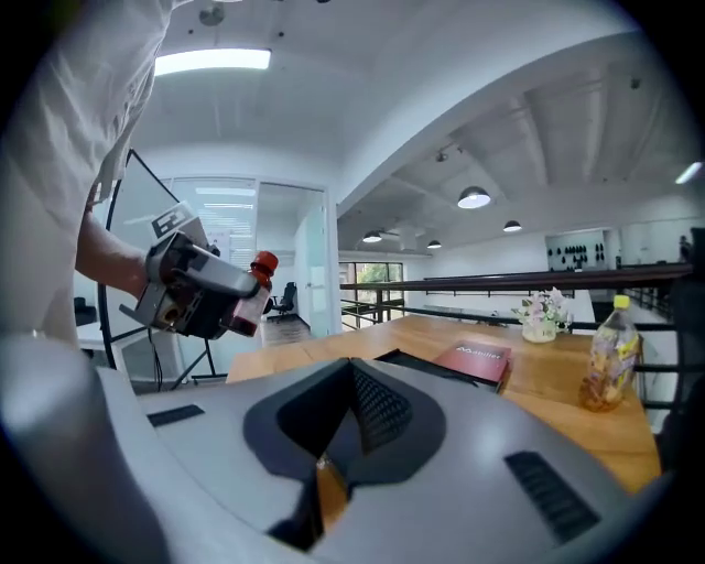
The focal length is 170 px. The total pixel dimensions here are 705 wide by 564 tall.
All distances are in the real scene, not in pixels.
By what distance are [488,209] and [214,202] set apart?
6711 millimetres

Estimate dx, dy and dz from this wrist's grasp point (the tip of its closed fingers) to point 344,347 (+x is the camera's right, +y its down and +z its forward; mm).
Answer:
(-32, 217, 509)

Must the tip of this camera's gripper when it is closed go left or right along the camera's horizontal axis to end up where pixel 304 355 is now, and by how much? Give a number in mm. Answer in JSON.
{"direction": "left", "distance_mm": 172}

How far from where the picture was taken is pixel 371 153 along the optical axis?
1.629 meters

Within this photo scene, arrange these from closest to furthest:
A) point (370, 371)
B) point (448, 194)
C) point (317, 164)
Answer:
1. point (370, 371)
2. point (317, 164)
3. point (448, 194)

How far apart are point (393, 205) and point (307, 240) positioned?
3162 mm

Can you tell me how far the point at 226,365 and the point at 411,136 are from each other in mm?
2976

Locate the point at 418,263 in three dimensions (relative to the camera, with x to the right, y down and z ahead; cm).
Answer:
(287.7, -63.4, 723.5)

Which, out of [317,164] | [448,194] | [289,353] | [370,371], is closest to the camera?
[370,371]

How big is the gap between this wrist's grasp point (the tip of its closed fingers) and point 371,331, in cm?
73.3

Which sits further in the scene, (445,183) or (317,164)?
(445,183)

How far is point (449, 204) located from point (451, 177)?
128.7 centimetres

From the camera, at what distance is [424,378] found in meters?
0.076

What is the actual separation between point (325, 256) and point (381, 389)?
7.454ft

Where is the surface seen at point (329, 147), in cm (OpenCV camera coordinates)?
(-39.1, -210.1, 225.9)

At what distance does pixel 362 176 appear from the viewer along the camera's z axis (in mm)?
1786

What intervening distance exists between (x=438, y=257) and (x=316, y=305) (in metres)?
5.939

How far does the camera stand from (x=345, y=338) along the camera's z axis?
28.17 inches

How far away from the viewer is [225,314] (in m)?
0.148

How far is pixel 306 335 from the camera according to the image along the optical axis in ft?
10.565

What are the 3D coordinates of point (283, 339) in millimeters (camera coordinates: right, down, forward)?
(-1371, 1205, 2984)

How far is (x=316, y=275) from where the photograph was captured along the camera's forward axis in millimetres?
2591

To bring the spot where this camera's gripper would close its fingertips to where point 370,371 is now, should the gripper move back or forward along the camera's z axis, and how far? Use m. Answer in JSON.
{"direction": "back", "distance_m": 0.019}

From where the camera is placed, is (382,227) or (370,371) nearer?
(370,371)

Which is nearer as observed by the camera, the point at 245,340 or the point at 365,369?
the point at 365,369

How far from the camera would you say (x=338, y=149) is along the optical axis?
2.337 m

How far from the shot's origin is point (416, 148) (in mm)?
1214
